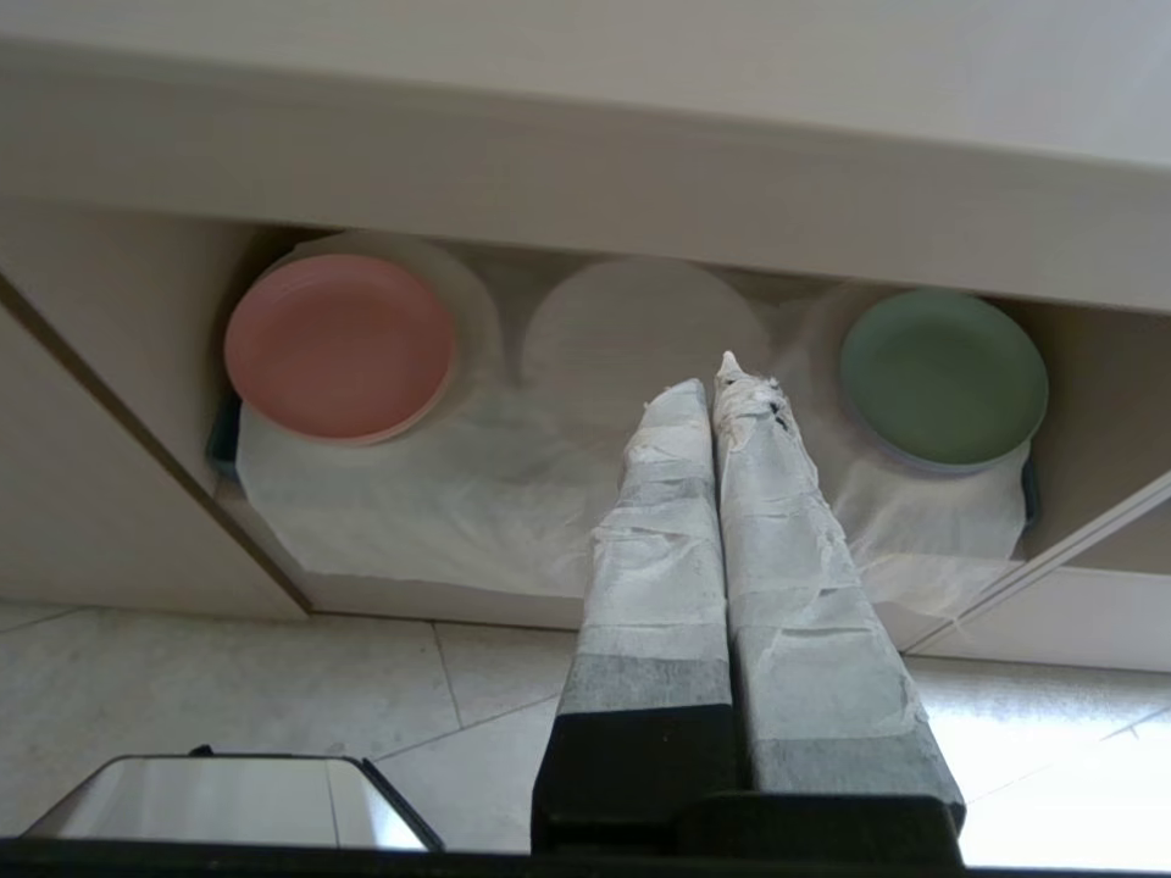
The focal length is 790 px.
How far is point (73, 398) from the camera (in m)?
0.53
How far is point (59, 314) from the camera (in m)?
0.49
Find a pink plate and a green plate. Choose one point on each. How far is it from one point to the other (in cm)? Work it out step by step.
Pink plate: pixel (342, 345), depth ≈ 73.7 cm
Green plate: pixel (943, 374), depth ≈ 76.5 cm
Difference across the image ≈ 57.4 cm
Depth difference = 76.5 − 73.7 = 2.8 cm
Distance = √(difference across the image² + depth difference²) = √(57.4² + 2.8²) = 57.5 cm
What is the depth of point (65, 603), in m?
1.01
